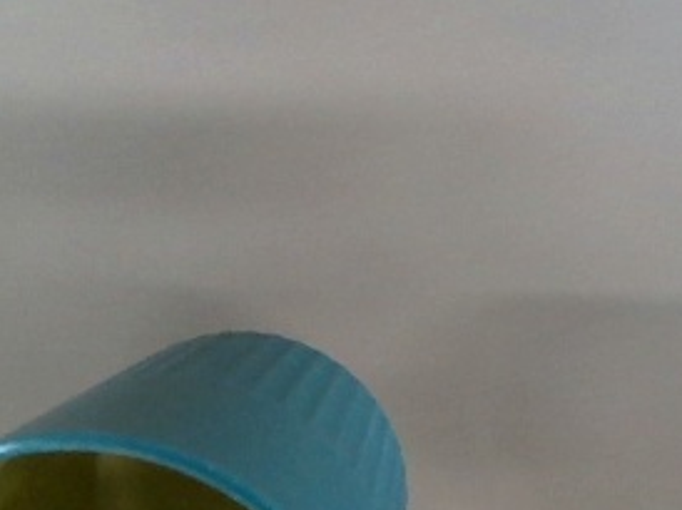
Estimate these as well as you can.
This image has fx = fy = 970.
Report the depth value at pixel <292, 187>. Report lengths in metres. About 0.300 m
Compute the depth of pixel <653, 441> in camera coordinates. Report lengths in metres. About 0.295 m
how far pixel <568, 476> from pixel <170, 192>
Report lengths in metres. About 0.155 m
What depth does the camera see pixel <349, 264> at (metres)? About 0.301 m
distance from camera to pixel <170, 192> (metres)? About 0.307 m
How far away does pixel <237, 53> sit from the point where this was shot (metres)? About 0.296 m
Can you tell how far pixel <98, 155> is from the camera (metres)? About 0.309 m
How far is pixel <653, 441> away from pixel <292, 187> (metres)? About 0.138 m
